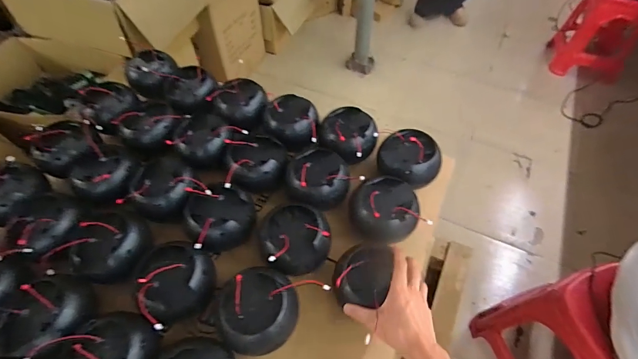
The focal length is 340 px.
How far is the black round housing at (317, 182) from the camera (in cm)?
69.7
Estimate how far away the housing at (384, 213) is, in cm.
63.9
